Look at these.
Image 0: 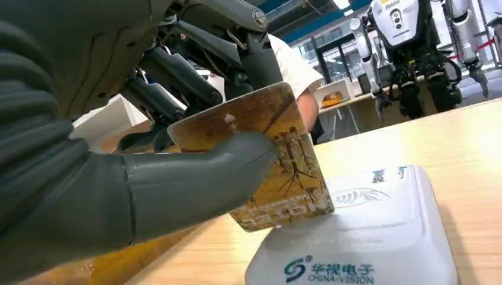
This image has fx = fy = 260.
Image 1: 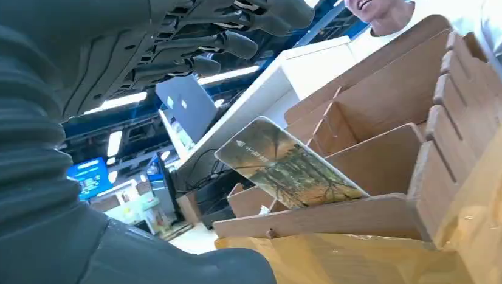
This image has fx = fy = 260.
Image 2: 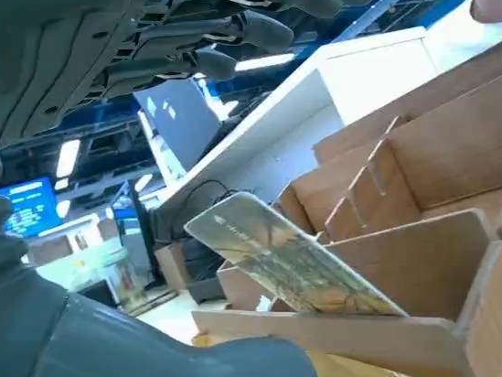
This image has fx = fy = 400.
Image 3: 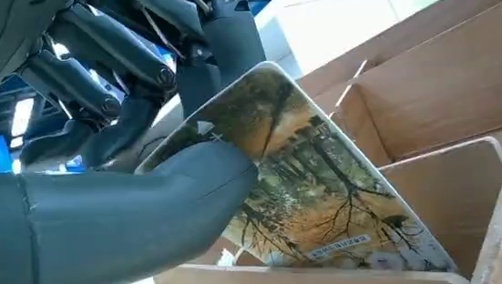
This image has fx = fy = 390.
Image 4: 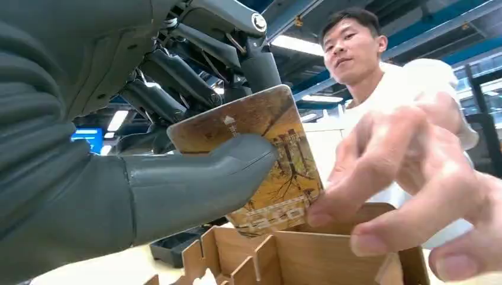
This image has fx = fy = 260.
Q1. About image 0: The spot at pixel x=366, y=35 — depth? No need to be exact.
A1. 1.7 metres

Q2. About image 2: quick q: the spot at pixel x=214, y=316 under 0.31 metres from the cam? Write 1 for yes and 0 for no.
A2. 1

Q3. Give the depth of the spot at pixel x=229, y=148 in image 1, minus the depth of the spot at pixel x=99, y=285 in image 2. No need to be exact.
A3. -1.1 metres

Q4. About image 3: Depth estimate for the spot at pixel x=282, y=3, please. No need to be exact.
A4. 0.5 metres

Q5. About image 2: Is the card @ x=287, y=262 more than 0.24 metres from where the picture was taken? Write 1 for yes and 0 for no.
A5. 0

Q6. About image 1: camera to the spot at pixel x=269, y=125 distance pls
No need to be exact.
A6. 0.1 metres

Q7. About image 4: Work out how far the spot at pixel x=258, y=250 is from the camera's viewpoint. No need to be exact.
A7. 0.2 metres

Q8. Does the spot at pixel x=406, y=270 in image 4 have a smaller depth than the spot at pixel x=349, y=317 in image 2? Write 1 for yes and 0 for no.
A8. 0

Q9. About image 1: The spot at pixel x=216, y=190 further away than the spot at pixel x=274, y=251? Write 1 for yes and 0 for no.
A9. 1

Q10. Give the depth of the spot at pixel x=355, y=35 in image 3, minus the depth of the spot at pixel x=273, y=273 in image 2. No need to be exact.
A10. 0.4 metres

